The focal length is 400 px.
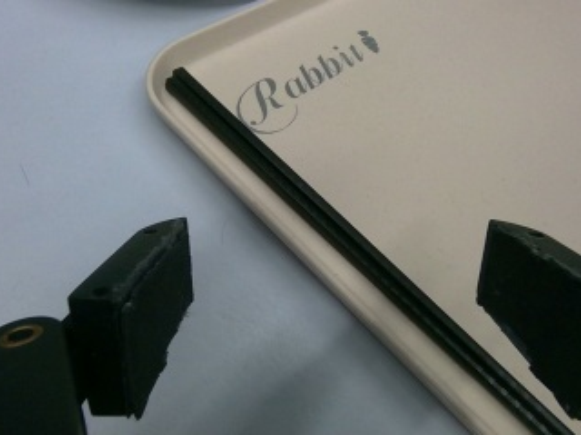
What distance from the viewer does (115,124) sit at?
184mm

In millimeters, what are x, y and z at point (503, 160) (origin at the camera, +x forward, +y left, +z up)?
(190, -105, 28)

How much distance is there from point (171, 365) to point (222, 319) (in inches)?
0.88

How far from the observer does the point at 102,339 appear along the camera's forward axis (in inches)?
2.57

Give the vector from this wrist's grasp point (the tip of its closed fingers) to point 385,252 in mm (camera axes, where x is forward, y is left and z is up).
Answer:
(47, -26, -7)

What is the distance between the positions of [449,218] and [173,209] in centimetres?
11.8

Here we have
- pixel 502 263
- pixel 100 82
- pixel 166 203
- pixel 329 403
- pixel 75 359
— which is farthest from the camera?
pixel 100 82

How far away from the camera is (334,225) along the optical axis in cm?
16.1

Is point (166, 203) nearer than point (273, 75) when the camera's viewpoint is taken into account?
Yes

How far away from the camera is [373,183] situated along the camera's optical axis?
17.7 centimetres

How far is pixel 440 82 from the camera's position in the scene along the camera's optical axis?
0.21m

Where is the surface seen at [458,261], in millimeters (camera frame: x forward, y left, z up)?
(160, -69, -18)

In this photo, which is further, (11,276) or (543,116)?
(543,116)

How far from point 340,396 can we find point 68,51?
212 mm

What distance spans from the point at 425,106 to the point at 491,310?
14.0 cm

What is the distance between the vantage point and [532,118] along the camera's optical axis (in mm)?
207

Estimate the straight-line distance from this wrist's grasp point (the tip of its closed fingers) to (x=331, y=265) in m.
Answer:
0.04

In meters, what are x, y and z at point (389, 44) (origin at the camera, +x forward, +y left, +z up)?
(0.229, -0.058, 0.102)

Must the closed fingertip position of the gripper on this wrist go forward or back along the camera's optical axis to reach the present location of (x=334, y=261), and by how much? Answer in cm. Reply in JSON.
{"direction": "forward", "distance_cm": 4.3}

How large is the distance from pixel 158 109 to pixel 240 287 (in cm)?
9.0

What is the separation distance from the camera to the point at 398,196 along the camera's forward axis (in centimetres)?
17.5

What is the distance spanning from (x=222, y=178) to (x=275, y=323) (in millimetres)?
64

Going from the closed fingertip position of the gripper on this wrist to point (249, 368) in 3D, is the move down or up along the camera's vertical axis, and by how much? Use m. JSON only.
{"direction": "down", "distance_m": 0.045}

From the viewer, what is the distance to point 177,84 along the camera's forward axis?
0.622ft

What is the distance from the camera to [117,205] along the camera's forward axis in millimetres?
164

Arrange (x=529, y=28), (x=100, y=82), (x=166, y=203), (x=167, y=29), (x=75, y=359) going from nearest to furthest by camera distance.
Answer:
(x=75, y=359) → (x=166, y=203) → (x=100, y=82) → (x=167, y=29) → (x=529, y=28)
